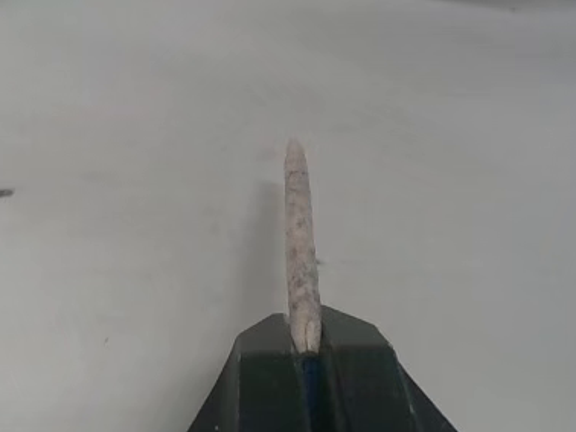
the camera and point (x=288, y=336) more than 0.04 m apart? Answer in JSON.
Answer: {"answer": true}
Report the depth value at point (x=151, y=336). Measure in meters. Answer in JSON.
Answer: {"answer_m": 0.106}
Which object, point (x=17, y=405) or point (x=227, y=128), has more distance to the camera? Answer in JSON.
Answer: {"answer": "point (x=227, y=128)"}
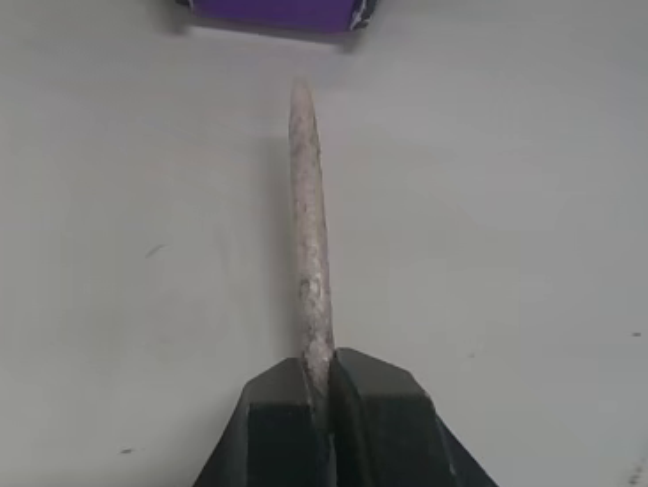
the camera and point (x=257, y=379) more than 0.04 m apart? Answer in JSON.
Answer: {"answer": true}
Report the depth value at point (x=565, y=473). Measure in meters. Answer in JSON.
Answer: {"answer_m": 0.105}
Which object, point (x=480, y=41) or point (x=114, y=107), has more distance to the camera? Answer in JSON.
Answer: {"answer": "point (x=480, y=41)"}
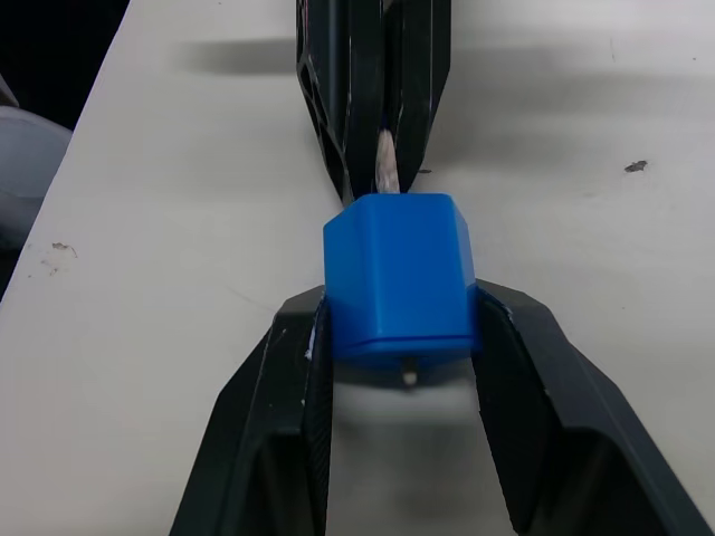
the camera and point (x=371, y=252) more than 0.039 m apart? Answer in JSON.
Answer: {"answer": true}
Report the depth value at point (x=511, y=169). Measure in meters. Answer in JSON.
Answer: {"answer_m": 0.123}
Which object, point (x=326, y=476) or point (x=554, y=103), has more distance to the camera? Answer in JSON.
Answer: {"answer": "point (x=554, y=103)"}
